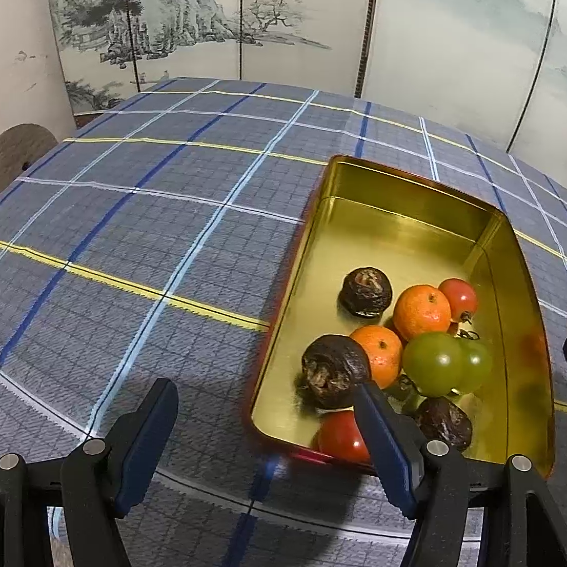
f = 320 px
Told to pick the object farther left in the photo, which should the robot choose: the glossy red tomato at 463,302 or the dark brown wrinkled fruit at 335,364?
Answer:
The dark brown wrinkled fruit
Which side edge of the frame is the green fruit at 432,357 closest to: left or right?
Answer:
Right
Suppose the picture is reflected across a vertical line. Would the glossy red tomato at 463,302 then sit to the left or right of the dark brown wrinkled fruit at 335,364?
Answer:
Left
